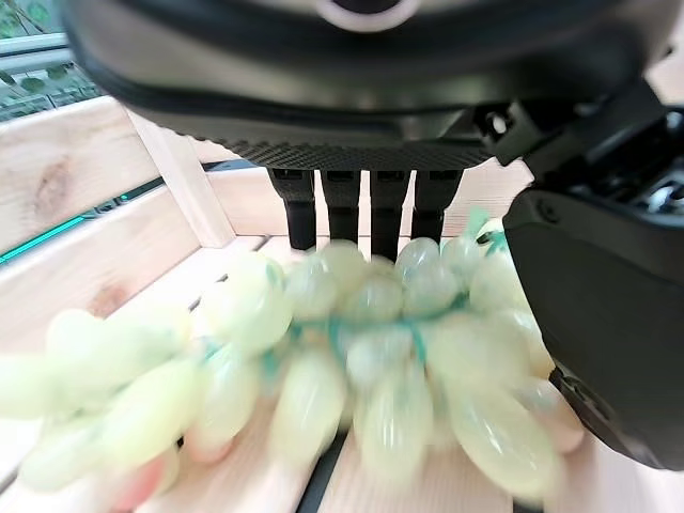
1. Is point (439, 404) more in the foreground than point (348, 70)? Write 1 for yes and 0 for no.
0
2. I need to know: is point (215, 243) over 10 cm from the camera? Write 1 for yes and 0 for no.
1
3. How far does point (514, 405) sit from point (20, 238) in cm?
Roughly 29.2 cm.
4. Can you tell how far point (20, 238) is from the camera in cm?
Roughly 20.6 cm.
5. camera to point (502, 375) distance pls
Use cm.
Roughly 9.1 cm.
